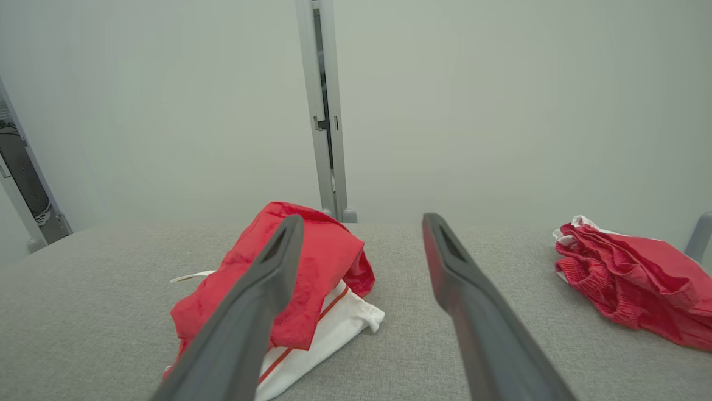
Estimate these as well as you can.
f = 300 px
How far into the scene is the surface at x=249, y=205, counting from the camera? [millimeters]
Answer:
Around 901 millimeters.
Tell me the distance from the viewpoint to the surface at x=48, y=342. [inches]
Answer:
The depth is 11.7 inches.
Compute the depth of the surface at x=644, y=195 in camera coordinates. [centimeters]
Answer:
It's about 73.5 centimeters away.
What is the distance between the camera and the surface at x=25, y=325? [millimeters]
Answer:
I'd say 321 millimeters.
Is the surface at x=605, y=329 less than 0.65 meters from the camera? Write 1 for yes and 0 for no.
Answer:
1
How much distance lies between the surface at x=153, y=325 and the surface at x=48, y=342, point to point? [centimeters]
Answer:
~11.3 centimeters
